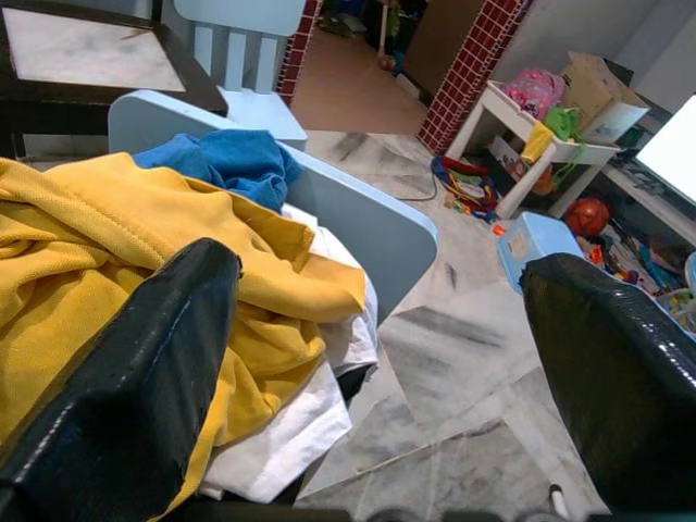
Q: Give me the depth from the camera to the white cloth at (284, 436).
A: About 26.1 cm
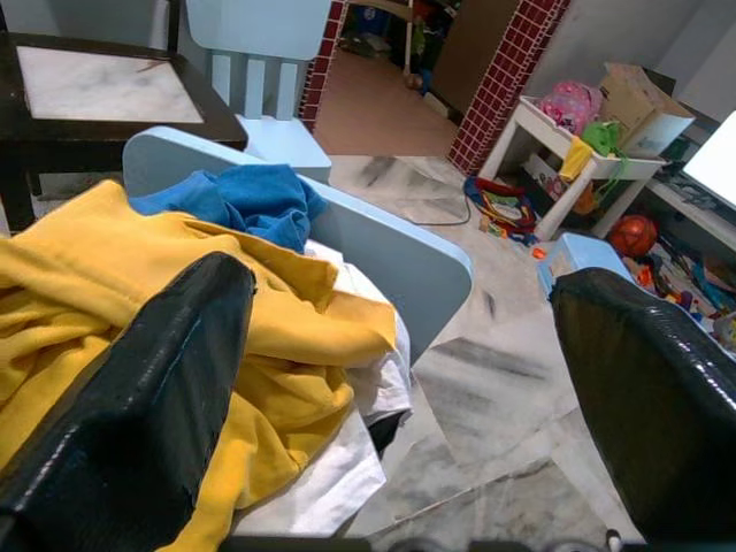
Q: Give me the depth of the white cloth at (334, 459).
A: About 27.4 cm
